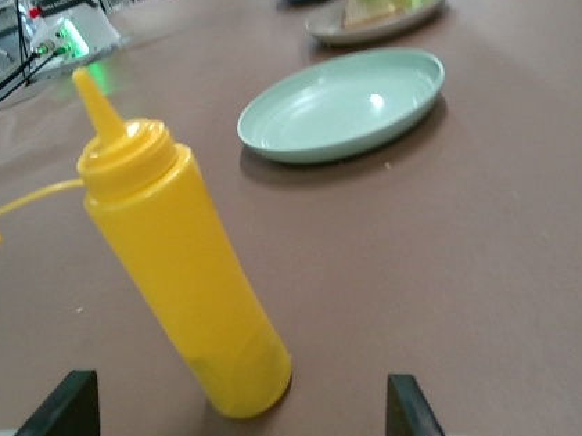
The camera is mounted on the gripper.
Operator: Exercise: find the lateral displacement from the fingertips to the bottle. I need it in inches. Number only. Positive means right.
Robot: -1.5
Operator: side-to-side offset of the plate at (344,107) from fingertips
I need it in inches. Number only. Use signs: + is right.
Robot: 3.0
Operator: How far forward along the gripper's axis does the bottle sit relative to the gripper's fingertips, in inches? Number only.
Robot: 1.6
Operator: From the end effector's own viewpoint, up or down to point at the bottle?
Robot: up
Operator: depth from camera for the plate at (344,107)
I need it in inches. Number only.
Robot: 20.6
Operator: How far up or down in the gripper frame must the TCP shift to be aligned with the plate at (344,107), in inches? Number only. Positive means up.
Robot: 4.0
